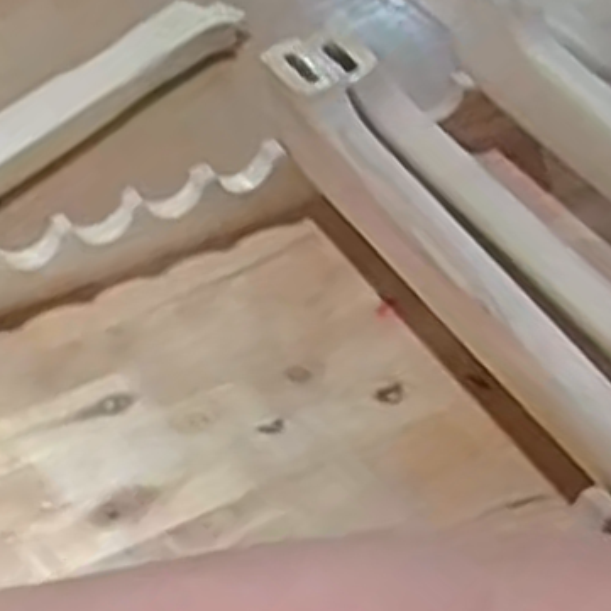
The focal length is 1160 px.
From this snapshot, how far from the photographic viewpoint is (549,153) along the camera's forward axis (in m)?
0.78

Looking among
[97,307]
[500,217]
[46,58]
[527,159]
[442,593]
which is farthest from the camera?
[46,58]

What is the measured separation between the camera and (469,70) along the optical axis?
31.47 inches

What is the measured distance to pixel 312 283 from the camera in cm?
74.5

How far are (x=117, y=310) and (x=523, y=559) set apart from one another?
0.41 m

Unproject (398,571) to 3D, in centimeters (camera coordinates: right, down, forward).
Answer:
(2.9, 8.3, 36.3)

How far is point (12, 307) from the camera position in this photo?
691mm

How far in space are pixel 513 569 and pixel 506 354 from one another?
0.848ft

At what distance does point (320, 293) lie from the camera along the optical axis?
2.423 feet

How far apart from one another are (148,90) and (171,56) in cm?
3.4

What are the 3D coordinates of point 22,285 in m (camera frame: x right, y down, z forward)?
(-0.171, -0.013, 0.691)

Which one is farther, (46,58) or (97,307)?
(46,58)

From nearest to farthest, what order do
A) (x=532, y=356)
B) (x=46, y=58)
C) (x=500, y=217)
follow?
1. (x=532, y=356)
2. (x=500, y=217)
3. (x=46, y=58)

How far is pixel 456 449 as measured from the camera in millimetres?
640

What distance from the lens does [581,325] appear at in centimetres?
61.9

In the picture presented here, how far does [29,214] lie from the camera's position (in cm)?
83.2

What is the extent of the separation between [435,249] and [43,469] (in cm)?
25.0

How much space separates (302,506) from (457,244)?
0.548 feet

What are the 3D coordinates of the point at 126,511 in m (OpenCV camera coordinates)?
(-0.096, 0.110, 0.608)

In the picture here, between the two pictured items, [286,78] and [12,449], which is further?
[286,78]

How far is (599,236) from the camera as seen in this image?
0.77m

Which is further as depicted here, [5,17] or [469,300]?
[5,17]

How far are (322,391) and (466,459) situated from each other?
93mm
